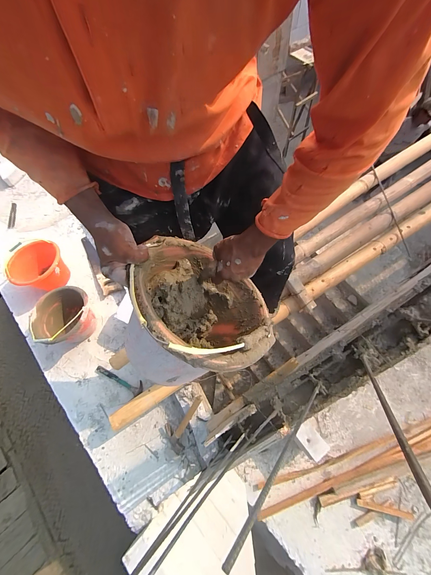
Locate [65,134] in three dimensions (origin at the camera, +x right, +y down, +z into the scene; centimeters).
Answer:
(-13.1, -13.3, 20.6)

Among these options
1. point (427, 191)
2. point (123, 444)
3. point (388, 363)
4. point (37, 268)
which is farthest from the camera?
point (37, 268)

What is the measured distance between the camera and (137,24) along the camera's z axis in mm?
148

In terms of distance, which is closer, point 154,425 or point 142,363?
point 142,363

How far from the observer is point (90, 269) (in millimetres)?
1448

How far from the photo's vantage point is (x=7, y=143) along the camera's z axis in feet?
0.939

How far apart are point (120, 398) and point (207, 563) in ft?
2.943

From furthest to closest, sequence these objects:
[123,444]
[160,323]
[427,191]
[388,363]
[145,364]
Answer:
[427,191] → [123,444] → [388,363] → [145,364] → [160,323]

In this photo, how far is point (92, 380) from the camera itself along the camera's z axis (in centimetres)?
116.2

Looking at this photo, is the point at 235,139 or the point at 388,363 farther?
the point at 388,363

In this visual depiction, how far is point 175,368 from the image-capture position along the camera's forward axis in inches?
15.04

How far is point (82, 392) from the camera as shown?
44.91 inches

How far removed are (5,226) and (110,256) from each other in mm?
1877

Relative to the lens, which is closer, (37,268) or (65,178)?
(65,178)

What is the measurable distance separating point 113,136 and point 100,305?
128.3cm

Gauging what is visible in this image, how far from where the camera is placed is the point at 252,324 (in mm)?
478

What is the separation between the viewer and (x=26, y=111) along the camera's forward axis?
7.28 inches

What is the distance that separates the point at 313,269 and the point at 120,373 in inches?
40.76

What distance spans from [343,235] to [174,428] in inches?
46.39

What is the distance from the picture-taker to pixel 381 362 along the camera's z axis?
2.187ft

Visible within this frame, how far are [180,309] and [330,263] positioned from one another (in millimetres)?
892

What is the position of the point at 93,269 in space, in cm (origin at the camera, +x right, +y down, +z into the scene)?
(-74.0, -11.2, 143.8)

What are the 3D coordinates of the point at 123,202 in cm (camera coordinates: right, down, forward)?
(-16.2, -15.1, 41.8)
